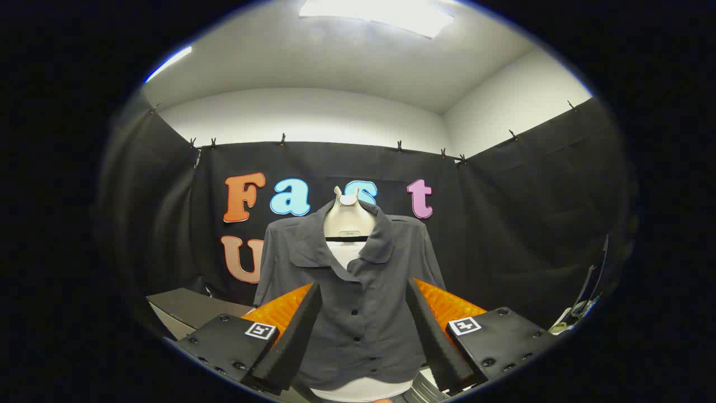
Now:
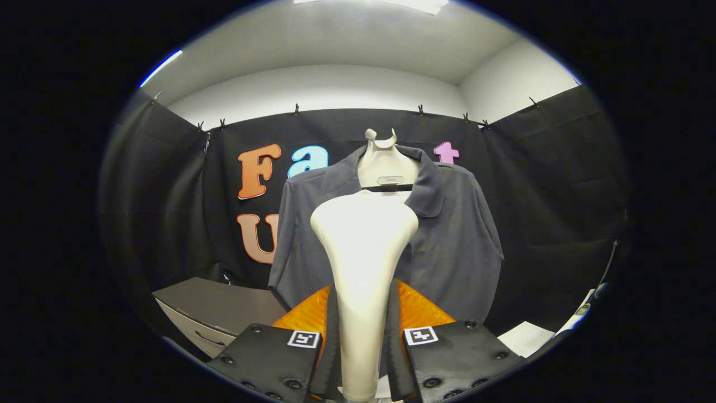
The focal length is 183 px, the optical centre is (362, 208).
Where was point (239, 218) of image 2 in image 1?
[223, 239]
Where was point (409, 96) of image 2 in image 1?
[393, 128]
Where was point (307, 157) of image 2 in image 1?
[289, 189]
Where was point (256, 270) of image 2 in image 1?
[236, 286]
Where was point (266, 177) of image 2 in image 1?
[250, 204]
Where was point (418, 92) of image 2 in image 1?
[402, 124]
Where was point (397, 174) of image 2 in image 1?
[355, 229]
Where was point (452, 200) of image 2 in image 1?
[400, 249]
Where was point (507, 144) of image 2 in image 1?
[481, 179]
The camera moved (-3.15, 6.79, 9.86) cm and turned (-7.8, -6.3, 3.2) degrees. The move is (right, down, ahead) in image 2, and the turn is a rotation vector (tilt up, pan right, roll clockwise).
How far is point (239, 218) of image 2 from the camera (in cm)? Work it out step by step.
Same point in image 1: (223, 239)
Lens distortion: too large to triangulate
Depth ≈ 87.8 cm
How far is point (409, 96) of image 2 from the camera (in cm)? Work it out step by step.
Same point in image 1: (393, 128)
Lens distortion: too large to triangulate
Depth ≈ 148.7 cm
